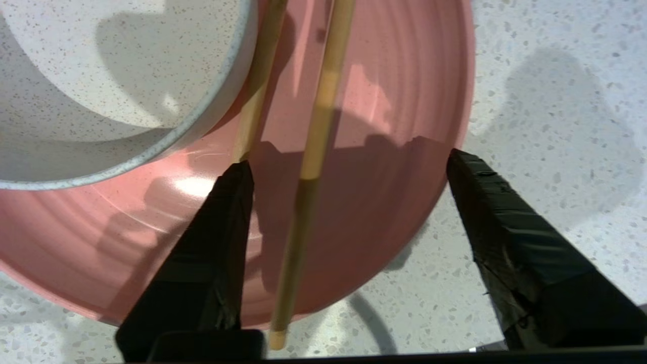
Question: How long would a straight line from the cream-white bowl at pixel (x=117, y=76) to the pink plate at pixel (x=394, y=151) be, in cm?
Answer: Roughly 12.2 centimeters in a straight line.

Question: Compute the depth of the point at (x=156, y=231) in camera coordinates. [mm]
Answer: I'd estimate 144 millimeters.

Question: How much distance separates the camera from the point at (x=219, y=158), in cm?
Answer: Approximately 14.6 centimeters.

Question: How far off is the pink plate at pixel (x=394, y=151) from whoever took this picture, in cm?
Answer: Its depth is about 14.8 centimeters.

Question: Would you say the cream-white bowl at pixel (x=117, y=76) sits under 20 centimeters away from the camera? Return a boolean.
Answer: true

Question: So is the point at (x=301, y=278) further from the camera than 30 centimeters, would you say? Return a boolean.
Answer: false

